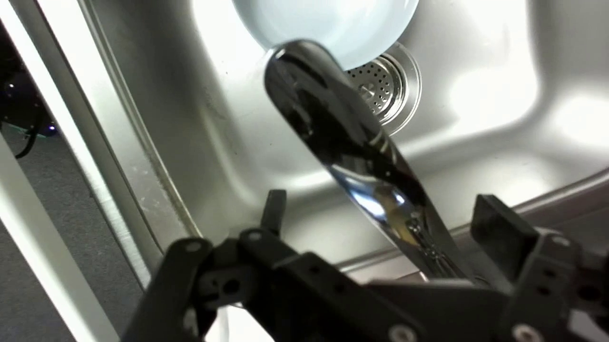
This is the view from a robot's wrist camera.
Query: Which one is closer up, the pale bowl @ (329,24) or pixel (133,327)?
Result: pixel (133,327)
Query: Estimate the camera's range to pixel (335,57). Measure in centimeters. Just the number.
Result: 38.6
Query: which is nearer, pixel (462,294) or pixel (401,112)
Result: pixel (462,294)
Query: How far into the scene is the drain @ (378,88), counting from the camera (centimeters)? Just the number.
Result: 41.9
Query: which one closer to camera, pixel (199,181) or pixel (121,193)?
Result: pixel (121,193)
Query: How far is the pale bowl @ (329,24) away from pixel (591,212) (centimeters)? Just the number.
Result: 30.8
